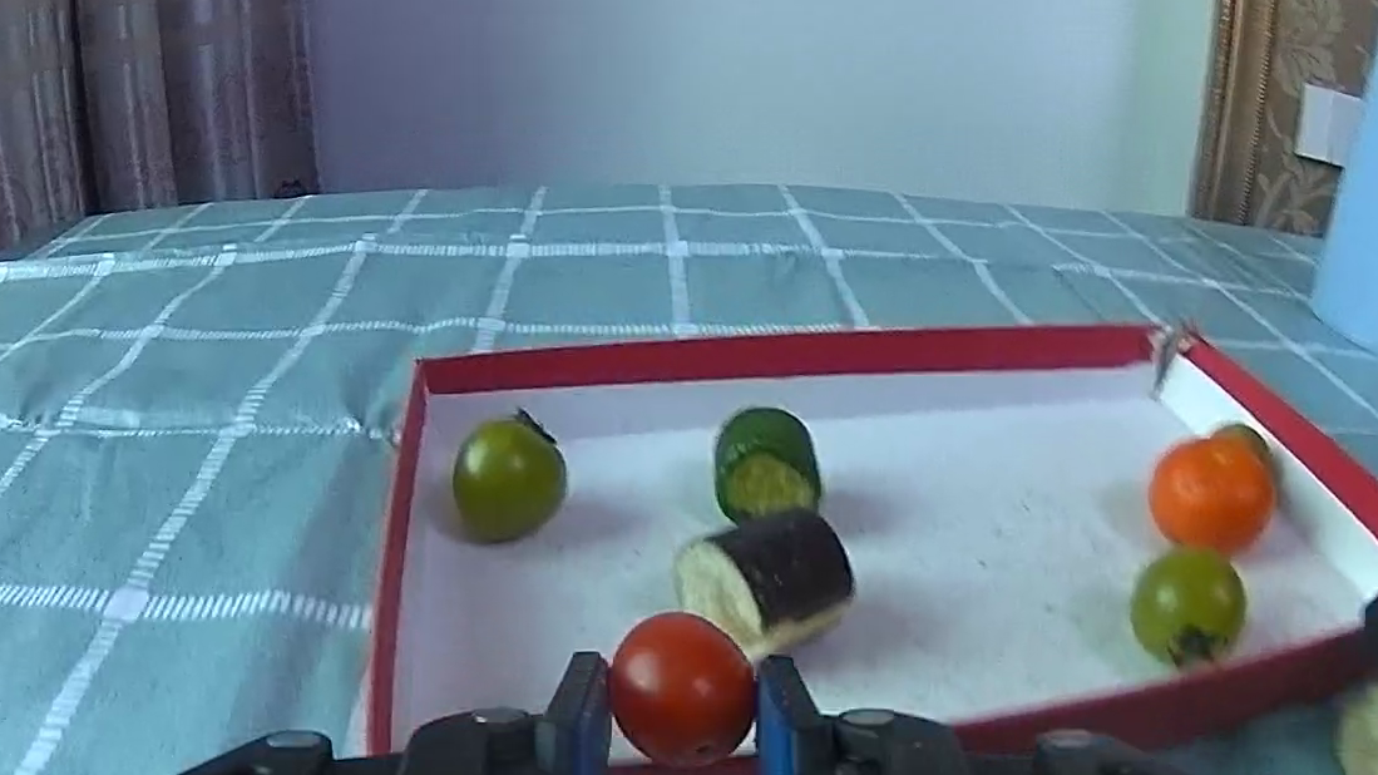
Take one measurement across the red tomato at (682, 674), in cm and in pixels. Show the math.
True span ≈ 2.6 cm
Edge pixels: (682, 612), (682, 766)
Span in the image = 766 − 612 = 154 px
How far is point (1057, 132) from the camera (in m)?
1.075
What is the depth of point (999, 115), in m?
1.085
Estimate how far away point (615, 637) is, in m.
0.245
